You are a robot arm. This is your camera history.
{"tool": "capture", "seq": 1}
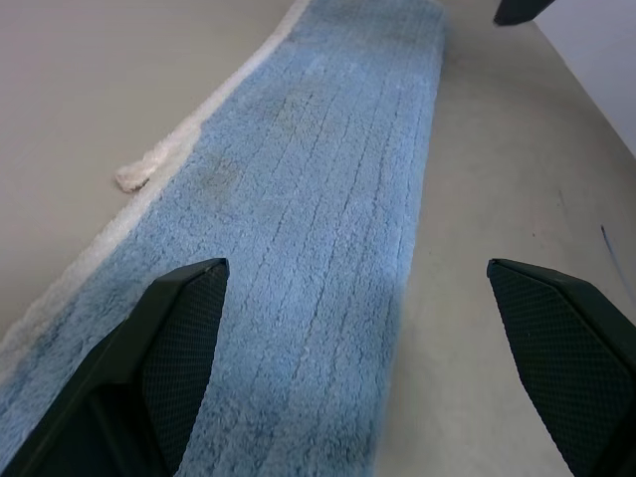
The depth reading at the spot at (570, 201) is 18.6 centimeters.
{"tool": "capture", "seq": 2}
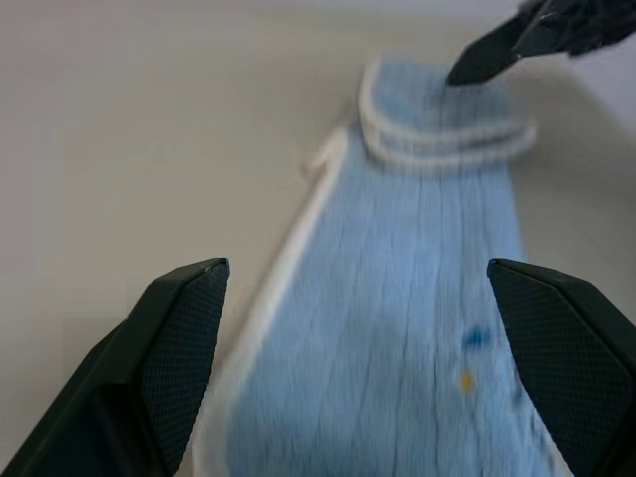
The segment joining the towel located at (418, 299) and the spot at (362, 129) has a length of 13.3 centimeters.
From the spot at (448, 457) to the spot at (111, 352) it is 11.0 centimeters.
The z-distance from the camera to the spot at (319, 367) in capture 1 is 11.4 centimeters.
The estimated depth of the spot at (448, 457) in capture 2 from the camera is 12.4 centimeters.
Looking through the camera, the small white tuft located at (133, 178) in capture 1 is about 14.8 centimeters away.
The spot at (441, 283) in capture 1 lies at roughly 14.3 centimeters from the camera.
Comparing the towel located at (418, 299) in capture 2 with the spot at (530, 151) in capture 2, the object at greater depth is the spot at (530, 151) in capture 2.
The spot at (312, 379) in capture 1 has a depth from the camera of 11.1 centimeters.
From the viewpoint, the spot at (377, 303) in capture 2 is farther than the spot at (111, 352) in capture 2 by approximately 10.4 centimeters.
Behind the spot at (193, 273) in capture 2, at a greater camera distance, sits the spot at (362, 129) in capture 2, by 17.2 centimeters.
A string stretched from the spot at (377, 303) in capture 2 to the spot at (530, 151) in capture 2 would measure 17.5 centimeters.
